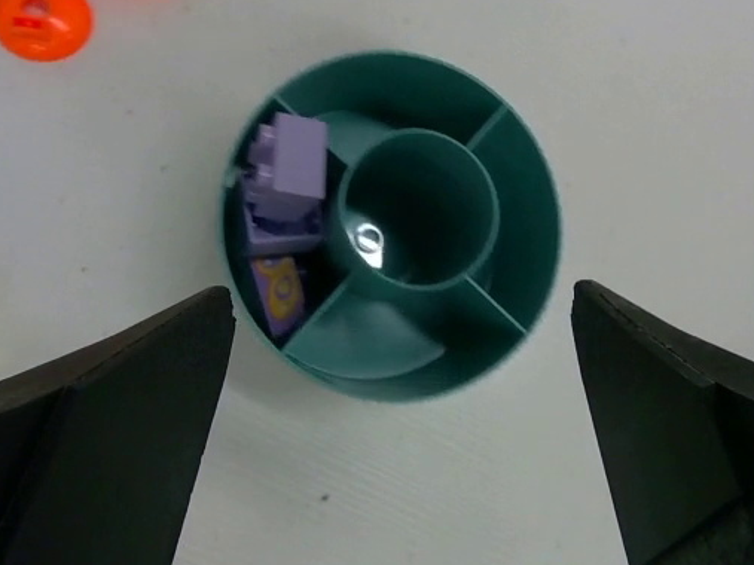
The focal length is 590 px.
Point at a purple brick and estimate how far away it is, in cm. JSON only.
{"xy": [286, 179], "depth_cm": 21.5}
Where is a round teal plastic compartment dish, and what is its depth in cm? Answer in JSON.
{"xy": [427, 324], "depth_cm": 30.8}
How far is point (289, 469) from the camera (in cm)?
30.2
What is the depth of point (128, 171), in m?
0.303
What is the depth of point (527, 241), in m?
0.284
